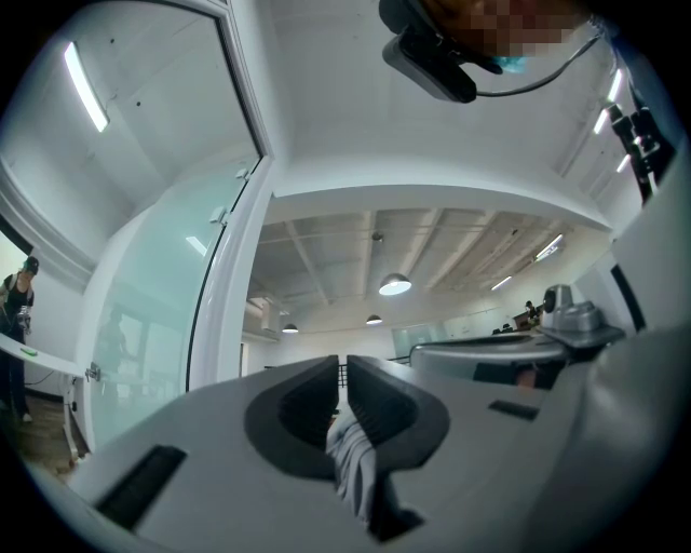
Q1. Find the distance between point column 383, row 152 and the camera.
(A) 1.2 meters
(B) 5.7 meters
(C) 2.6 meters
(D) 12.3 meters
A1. (A) 1.2 meters

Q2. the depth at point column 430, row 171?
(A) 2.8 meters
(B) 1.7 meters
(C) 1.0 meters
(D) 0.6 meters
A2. (C) 1.0 meters

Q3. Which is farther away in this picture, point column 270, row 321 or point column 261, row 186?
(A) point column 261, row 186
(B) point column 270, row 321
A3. (B) point column 270, row 321

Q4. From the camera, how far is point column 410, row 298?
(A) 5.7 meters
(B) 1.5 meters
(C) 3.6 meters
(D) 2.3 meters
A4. (A) 5.7 meters

